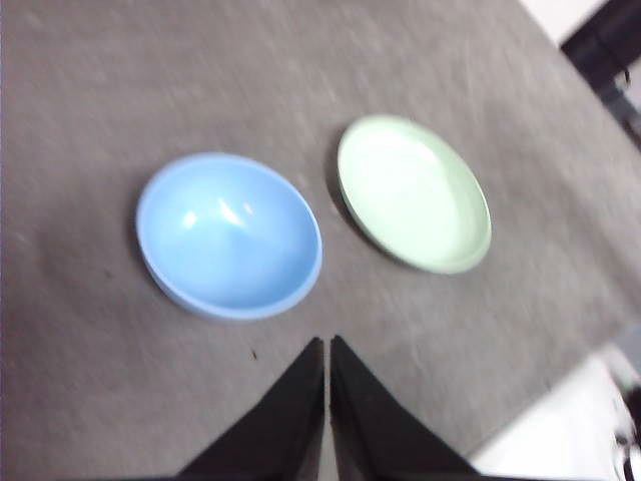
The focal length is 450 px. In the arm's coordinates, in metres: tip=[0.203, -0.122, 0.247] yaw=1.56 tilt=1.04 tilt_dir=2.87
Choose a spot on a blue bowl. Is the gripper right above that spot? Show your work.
Blue bowl: at (228, 234)
Going straight down, the gripper lands at: (188, 480)
Error right in the image ~ -0.004 m
Error up in the image ~ 0.176 m
Image right, in the arm's axes = (cos(yaw), sin(yaw)) = (cos(1.56), sin(1.56)) = (0.011, 1.000)
Image up, in the arm's axes = (-sin(yaw), cos(yaw)) = (-1.000, 0.011)
Move = error right * image right + error up * image up = -0.004 * (0.011, 1.000) + 0.176 * (-1.000, 0.011) = (-0.176, -0.002) m
Target = tip + move = (0.203, -0.122) + (-0.176, -0.002) = (0.027, -0.124) m
Length of the move = sqrt((-0.176)**2 + (-0.002)**2) = 0.176 m
Lined up (within 0.02 m)? 0.176 >= 0.02, so no
